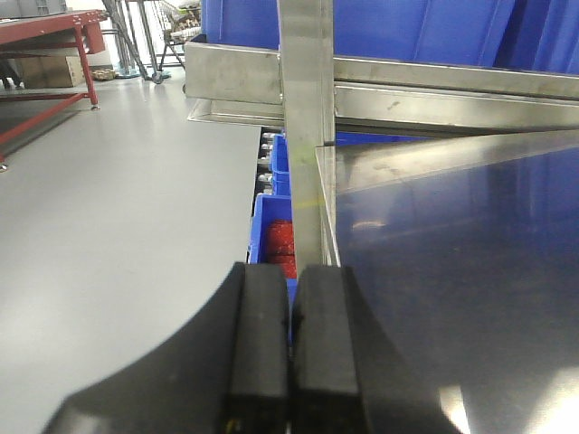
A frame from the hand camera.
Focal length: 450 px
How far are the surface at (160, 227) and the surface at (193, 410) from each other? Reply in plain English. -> Straight line: 1.86 m.
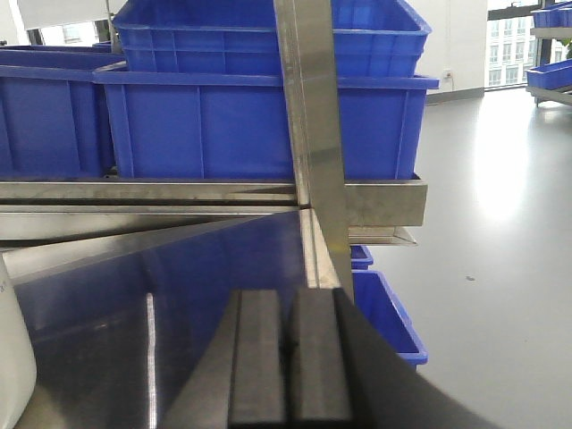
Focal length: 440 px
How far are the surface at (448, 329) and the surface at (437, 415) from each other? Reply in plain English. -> Straight line: 1.63 m.
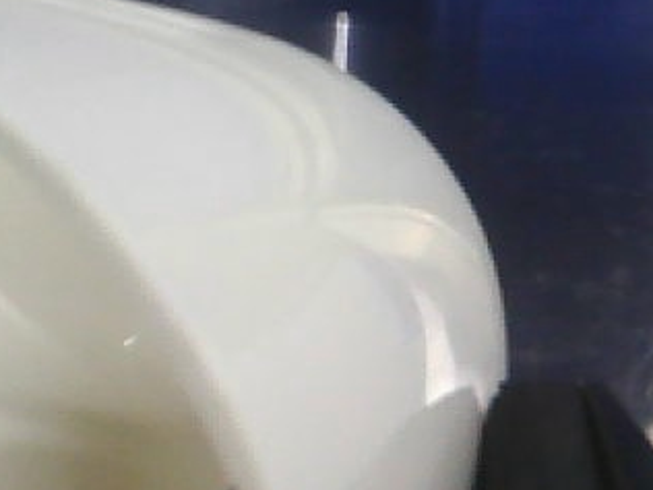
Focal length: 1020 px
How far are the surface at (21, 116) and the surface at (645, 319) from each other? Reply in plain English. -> Straight line: 0.37 m.
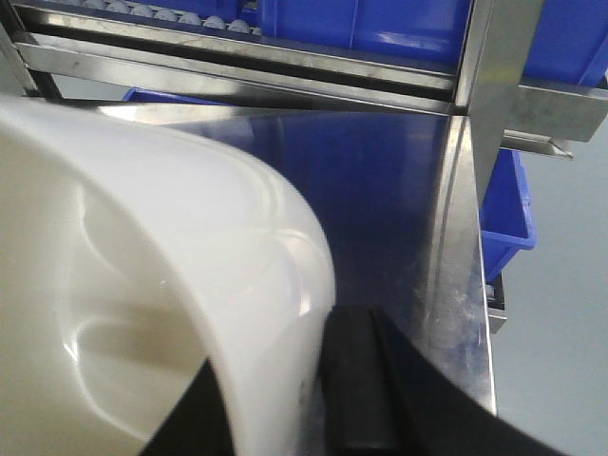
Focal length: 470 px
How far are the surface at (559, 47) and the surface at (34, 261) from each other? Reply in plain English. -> Straight line: 0.60 m.
